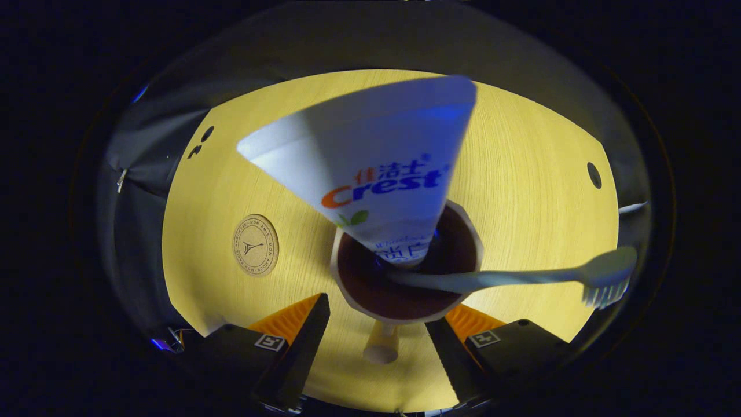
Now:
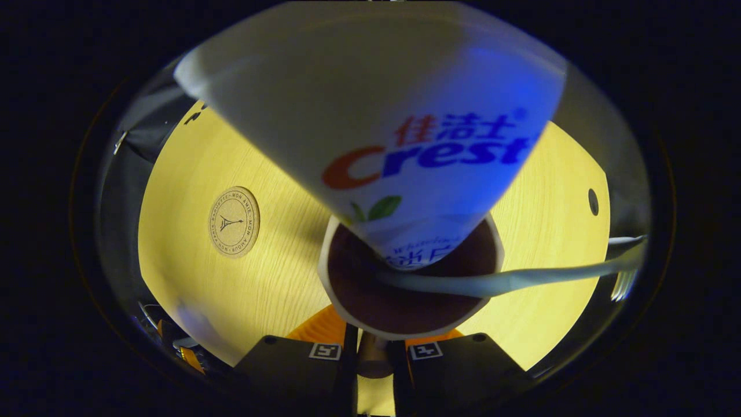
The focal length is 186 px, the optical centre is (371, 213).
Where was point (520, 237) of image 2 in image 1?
[519, 224]
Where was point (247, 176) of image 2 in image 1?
[260, 204]
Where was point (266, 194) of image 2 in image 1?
[280, 218]
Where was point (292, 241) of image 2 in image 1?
[309, 255]
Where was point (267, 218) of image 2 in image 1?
[284, 239]
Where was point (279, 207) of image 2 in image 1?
[293, 228]
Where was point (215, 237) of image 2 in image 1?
[240, 261]
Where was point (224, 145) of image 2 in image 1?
[233, 177]
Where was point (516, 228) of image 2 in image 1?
[514, 216]
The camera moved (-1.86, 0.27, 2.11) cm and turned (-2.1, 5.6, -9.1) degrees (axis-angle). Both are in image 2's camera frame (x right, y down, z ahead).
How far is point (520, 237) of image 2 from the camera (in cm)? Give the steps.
Match in image 1: (519, 224)
Lens distortion: too large to triangulate
Estimated depth ≈ 15.7 cm
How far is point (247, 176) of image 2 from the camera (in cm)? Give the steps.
Match in image 1: (260, 204)
Lens distortion: too large to triangulate
Estimated depth ≈ 18.6 cm
